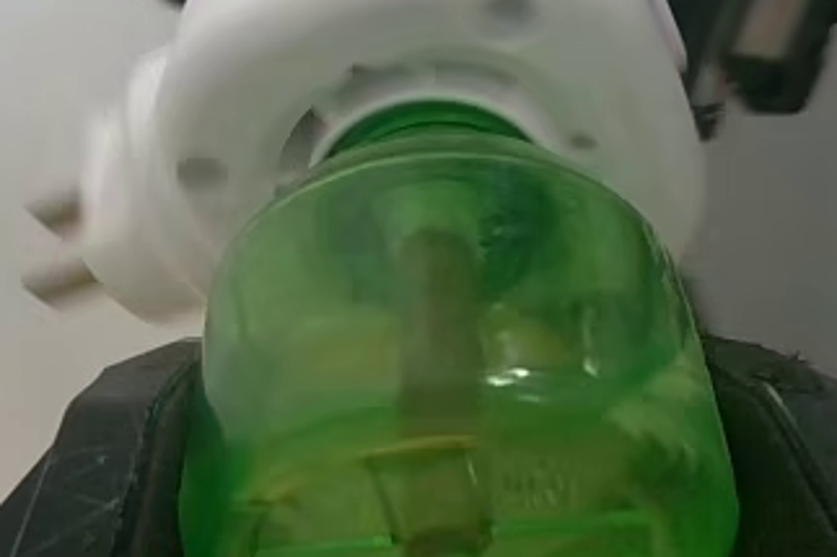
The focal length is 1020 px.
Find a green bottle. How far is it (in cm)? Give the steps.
Pixel: (459, 470)
Edge pixels: (203, 358), (721, 432)
Size in the image = sqrt((721 - 203)^2 + (432 - 358)^2) = 523 px
Real size: about 3.9 cm
Depth = focal length * real size / size in the image = 1020 * 3.9 / 523 = 7.6 cm
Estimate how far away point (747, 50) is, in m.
0.147
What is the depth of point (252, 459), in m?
0.072
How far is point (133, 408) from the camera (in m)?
0.080
